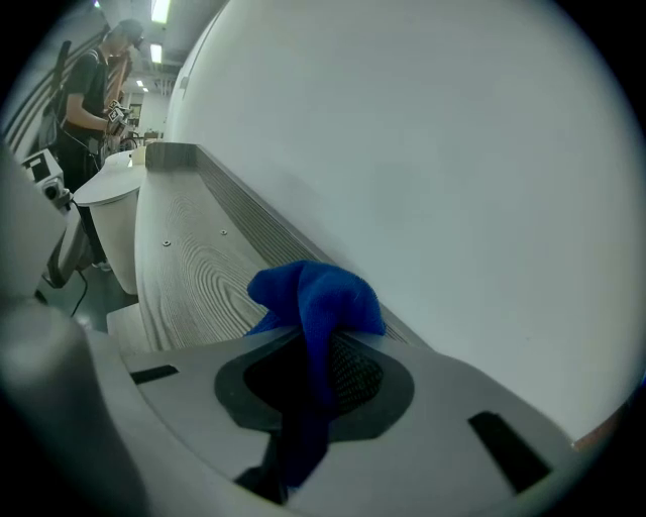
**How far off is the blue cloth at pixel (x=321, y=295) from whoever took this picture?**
9.8 centimetres, roughly.

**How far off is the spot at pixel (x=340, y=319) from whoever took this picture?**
9.9 centimetres, roughly.

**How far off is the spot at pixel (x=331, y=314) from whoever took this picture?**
9.7 centimetres, roughly.

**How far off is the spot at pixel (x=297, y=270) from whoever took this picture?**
11.3 centimetres, roughly.

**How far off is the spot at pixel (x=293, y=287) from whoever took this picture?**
11.4 centimetres, roughly.

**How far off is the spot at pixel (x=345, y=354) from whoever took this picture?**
8.0 centimetres, roughly.

